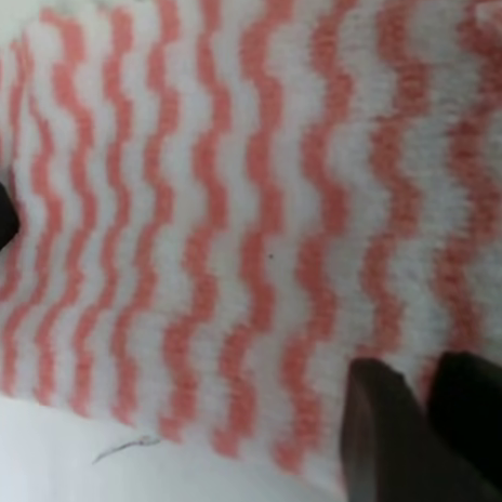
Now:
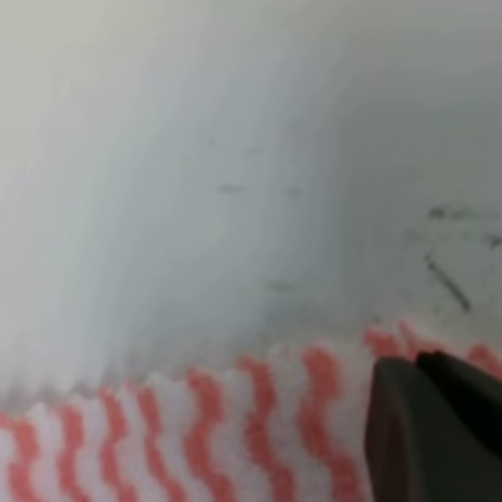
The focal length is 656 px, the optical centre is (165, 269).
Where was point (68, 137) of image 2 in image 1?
out of view
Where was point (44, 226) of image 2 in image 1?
out of view
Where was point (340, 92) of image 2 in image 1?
out of view
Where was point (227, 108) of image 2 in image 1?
out of view
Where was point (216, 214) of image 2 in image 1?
out of view
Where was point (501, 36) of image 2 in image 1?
out of view
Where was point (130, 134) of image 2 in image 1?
out of view
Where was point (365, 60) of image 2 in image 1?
out of view
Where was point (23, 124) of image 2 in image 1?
out of view
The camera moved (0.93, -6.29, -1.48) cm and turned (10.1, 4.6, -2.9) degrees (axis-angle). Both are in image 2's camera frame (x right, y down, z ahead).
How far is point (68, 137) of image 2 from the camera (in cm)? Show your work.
Match in image 1: out of view, so can't triangulate
Estimated depth: about 21.1 cm
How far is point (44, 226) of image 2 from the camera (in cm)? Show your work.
Match in image 1: out of view, so can't triangulate
Estimated depth: about 21.0 cm
